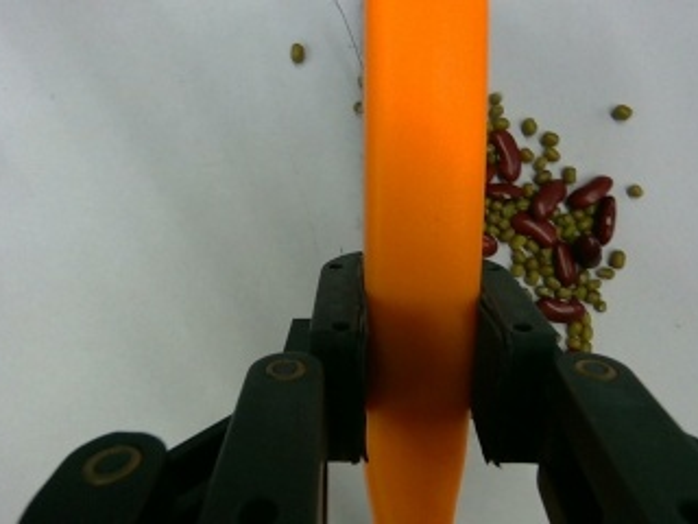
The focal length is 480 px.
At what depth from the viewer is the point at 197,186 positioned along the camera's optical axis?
162 mm

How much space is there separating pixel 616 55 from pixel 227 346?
15.9 centimetres

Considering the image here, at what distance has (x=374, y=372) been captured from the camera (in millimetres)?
84

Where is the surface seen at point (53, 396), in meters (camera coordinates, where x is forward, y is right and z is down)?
(0.174, -0.106, 0.048)

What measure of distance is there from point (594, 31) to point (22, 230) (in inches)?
7.93

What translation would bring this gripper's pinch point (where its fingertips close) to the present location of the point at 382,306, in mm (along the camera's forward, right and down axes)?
(-30, -7, 1)

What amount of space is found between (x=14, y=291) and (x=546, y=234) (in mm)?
184

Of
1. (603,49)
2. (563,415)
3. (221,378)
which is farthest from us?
(221,378)

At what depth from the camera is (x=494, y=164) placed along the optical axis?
0.151 m

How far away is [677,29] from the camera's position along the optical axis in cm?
14.2

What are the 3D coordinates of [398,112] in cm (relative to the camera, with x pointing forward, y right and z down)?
(7.7, 0.8, -2.4)

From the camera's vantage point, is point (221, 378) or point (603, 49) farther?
point (221, 378)

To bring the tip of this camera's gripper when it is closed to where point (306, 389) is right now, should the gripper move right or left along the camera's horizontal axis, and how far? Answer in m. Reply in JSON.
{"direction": "left", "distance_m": 0.019}

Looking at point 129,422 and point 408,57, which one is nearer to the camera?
point 408,57

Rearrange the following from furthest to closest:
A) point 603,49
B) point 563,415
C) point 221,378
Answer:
1. point 221,378
2. point 603,49
3. point 563,415

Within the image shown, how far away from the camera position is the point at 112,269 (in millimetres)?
168

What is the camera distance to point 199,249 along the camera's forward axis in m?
0.164

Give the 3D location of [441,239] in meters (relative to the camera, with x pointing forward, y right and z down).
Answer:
(0.079, 0.016, -0.004)

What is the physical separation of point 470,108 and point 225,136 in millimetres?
104

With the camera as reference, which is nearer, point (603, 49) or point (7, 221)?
point (603, 49)

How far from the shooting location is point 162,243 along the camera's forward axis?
6.49 inches

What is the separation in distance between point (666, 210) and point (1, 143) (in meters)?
0.224

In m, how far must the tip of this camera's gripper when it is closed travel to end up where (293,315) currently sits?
0.062

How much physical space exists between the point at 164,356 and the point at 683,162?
185 mm

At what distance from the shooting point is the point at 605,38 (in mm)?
144

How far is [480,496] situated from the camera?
165 millimetres

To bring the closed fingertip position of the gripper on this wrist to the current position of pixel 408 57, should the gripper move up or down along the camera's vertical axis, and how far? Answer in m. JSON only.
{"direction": "up", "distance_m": 0.039}
